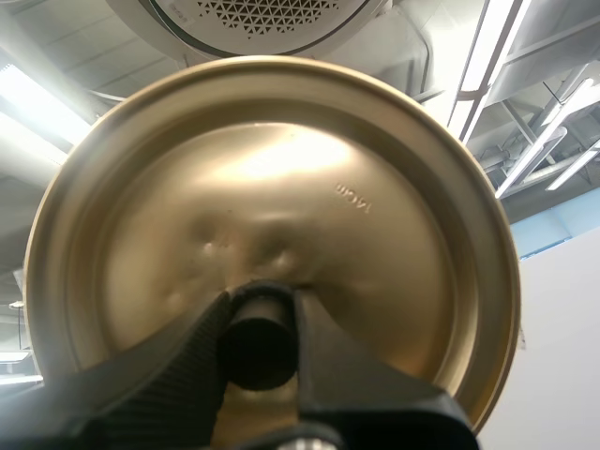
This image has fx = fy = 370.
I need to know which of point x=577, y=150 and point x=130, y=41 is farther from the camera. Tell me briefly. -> Point x=577, y=150 is further away.
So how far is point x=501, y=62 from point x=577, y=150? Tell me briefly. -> Roughly 392 cm in a straight line.
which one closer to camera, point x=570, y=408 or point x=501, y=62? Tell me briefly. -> Closer: point x=570, y=408
